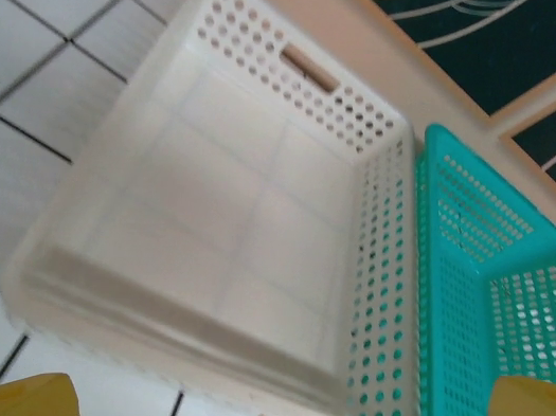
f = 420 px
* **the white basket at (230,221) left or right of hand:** left
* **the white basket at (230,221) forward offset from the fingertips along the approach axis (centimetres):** 25.5
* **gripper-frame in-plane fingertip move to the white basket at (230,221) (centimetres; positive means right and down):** (-4.2, 6.9)
